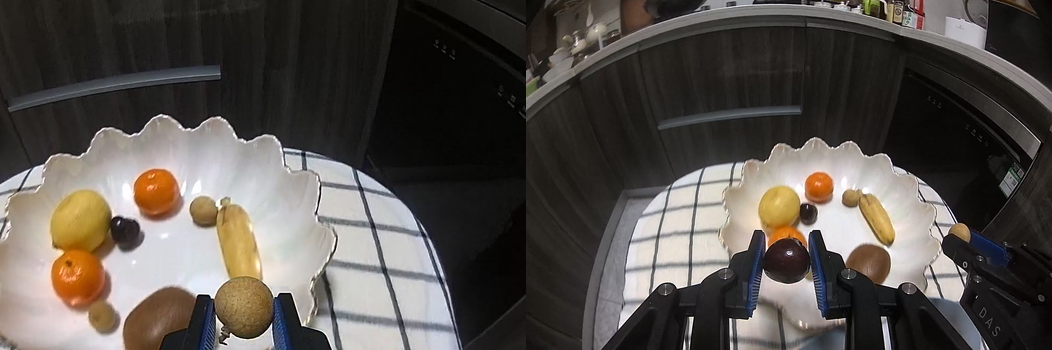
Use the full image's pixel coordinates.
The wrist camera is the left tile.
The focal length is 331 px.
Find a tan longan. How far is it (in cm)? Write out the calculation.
Location: (243, 309)
Opposite edges: (244, 276), (244, 339)
Apparent size = 339 - 276 = 63 px
Real size ~ 2.3 cm
Distance from the camera = focal length * real size / apparent size = 331 * 2.3 / 63 = 12.1 cm
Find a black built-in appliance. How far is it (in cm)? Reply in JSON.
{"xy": [506, 149], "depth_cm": 36.7}
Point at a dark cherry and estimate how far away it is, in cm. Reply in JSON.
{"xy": [127, 232], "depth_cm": 28.4}
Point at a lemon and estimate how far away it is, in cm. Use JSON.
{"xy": [81, 220], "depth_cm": 25.9}
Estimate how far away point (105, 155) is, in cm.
32.5
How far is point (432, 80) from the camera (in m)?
0.52
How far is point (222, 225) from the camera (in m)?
0.28
